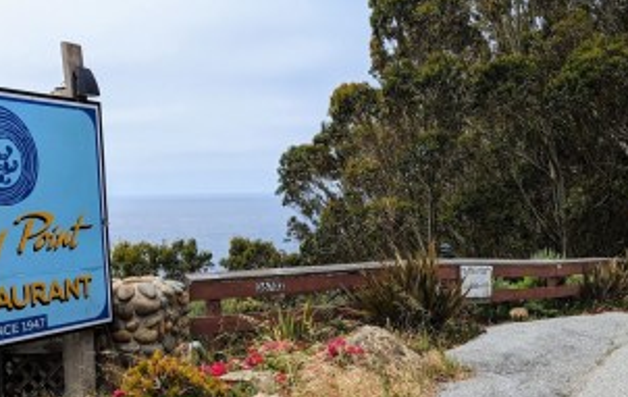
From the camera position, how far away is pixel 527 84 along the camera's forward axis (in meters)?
21.7

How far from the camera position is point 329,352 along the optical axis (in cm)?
717

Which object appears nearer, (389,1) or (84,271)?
(84,271)

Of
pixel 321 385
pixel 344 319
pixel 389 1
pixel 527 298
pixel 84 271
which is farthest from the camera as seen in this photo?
pixel 389 1

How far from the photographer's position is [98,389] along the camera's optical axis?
7.87m

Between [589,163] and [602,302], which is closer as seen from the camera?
[602,302]

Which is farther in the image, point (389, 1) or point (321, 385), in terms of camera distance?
point (389, 1)

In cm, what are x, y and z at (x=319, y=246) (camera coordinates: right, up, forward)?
(21, -150, 2540)

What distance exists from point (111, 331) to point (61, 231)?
1205mm

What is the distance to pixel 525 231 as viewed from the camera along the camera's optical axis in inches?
956

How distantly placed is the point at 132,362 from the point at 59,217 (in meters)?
1.56

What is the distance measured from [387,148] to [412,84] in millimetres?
2523

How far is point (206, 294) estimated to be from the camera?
8757 mm

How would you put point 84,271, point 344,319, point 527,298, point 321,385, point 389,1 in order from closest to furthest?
point 321,385 < point 84,271 < point 344,319 < point 527,298 < point 389,1

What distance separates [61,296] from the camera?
24.3 ft

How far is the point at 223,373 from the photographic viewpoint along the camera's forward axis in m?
6.84

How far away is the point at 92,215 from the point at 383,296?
347 centimetres

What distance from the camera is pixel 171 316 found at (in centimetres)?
841

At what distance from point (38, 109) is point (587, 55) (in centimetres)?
1667

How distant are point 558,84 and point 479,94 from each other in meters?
2.19

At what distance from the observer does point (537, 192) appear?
79.8 feet

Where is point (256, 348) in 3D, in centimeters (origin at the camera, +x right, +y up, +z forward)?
(-53, -145, 793)

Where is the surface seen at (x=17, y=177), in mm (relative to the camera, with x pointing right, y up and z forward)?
(-2405, 175, 7068)
